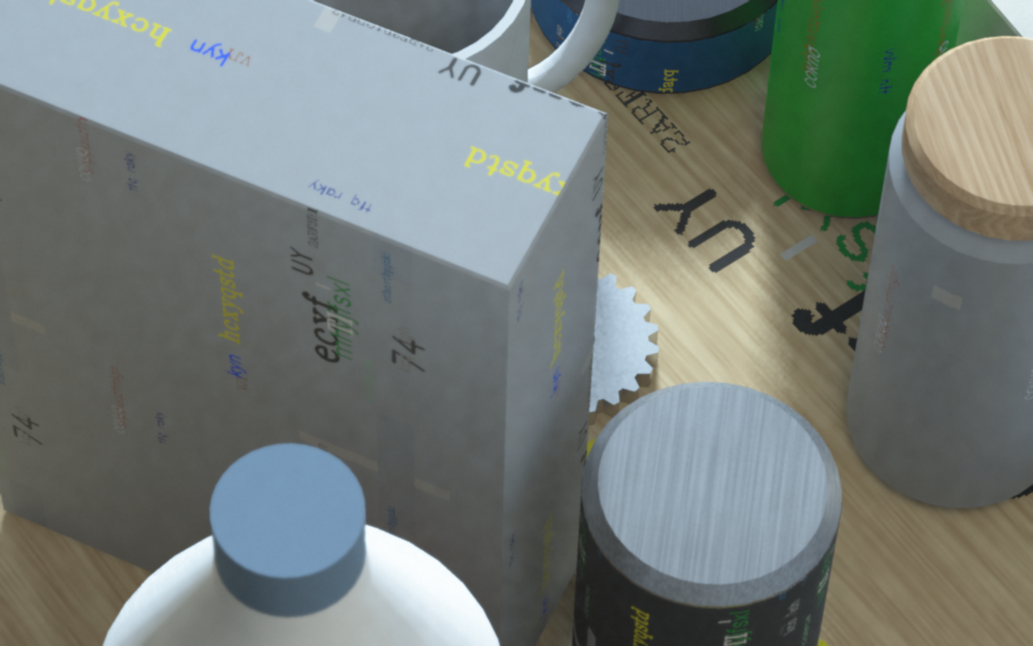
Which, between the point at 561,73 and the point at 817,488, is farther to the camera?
the point at 561,73

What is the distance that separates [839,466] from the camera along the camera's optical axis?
1.106m

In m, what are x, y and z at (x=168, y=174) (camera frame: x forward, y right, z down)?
(0.904, -0.083, -0.035)

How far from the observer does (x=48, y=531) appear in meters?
1.090

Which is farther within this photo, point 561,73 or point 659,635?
point 561,73

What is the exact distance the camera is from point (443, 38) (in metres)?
1.143

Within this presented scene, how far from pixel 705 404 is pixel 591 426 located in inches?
5.58

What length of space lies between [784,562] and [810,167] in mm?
215

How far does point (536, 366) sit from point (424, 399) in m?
0.029

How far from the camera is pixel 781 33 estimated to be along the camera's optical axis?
3.621 feet

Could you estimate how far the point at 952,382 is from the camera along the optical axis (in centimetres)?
103.8

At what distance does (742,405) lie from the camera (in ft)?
3.192

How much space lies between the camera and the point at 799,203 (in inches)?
45.33

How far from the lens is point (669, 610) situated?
0.951m

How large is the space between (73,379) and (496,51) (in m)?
0.151

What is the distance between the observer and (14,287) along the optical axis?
3.225ft

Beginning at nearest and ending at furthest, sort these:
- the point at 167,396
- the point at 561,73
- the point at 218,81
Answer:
the point at 218,81 → the point at 167,396 → the point at 561,73

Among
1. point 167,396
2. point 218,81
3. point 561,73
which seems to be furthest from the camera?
point 561,73

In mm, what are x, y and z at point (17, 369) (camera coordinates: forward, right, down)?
(1019, -134, 12)

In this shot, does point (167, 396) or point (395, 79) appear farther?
point (167, 396)

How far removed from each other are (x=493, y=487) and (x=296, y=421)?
0.056m

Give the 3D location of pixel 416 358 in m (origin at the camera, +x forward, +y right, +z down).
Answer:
(0.921, -0.024, 0.009)

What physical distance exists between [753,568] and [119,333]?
17.4 centimetres
